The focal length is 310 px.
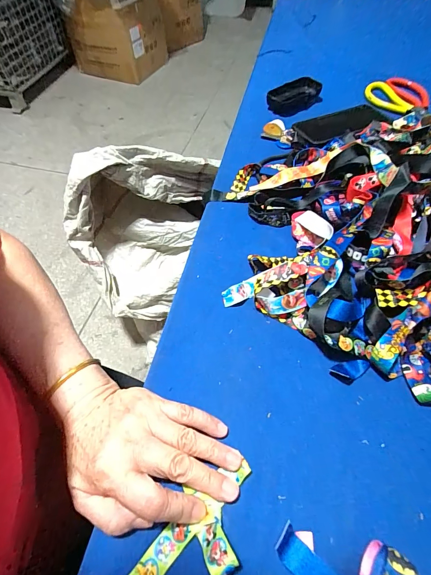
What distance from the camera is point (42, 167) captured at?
5.803 feet

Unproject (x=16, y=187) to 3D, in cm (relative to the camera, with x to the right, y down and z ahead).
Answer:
(-107.6, -54.2, 165.8)

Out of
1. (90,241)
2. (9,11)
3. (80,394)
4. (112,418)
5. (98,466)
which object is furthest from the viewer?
(9,11)

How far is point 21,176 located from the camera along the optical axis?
1736 mm

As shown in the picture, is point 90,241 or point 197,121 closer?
point 90,241

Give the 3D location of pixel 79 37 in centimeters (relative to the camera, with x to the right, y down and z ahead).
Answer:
(-95.5, -176.2, 215.9)

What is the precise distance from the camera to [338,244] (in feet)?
1.128

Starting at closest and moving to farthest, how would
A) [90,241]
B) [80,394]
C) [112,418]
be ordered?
[112,418] < [80,394] < [90,241]

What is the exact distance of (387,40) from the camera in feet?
3.232

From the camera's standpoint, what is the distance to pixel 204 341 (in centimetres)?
33.6

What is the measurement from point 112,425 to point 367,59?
130.1 centimetres

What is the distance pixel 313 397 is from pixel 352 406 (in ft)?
0.122

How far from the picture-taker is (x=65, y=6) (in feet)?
6.075

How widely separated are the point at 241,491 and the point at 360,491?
10.0 centimetres

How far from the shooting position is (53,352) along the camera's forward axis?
30.4 centimetres

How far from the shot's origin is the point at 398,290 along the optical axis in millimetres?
323

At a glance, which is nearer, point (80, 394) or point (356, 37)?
point (80, 394)

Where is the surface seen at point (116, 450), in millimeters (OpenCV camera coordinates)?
(-77, 128, 240)

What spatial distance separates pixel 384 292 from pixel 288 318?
103 mm

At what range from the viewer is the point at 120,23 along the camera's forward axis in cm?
209.3

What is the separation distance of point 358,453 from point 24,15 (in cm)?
283.4

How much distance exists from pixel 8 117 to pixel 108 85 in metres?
0.713

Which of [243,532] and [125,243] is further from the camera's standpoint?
[125,243]
